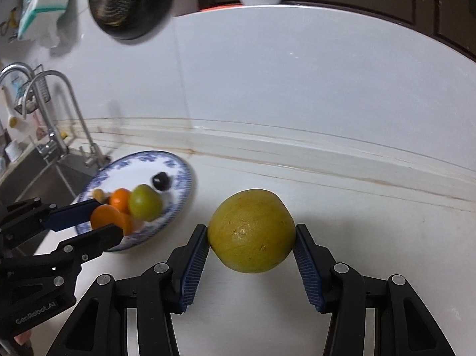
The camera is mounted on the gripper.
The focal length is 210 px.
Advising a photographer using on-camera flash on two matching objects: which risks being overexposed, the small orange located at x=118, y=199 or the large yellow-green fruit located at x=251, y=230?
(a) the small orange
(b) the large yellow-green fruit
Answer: b
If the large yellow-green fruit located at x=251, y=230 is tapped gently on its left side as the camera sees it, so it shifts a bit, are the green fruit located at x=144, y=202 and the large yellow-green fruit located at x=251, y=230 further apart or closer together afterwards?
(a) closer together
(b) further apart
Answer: b
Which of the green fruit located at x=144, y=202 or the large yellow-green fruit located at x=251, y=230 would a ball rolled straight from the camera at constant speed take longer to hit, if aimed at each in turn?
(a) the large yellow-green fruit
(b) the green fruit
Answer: b
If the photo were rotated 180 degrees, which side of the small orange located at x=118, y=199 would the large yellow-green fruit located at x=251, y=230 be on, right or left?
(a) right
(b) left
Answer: b
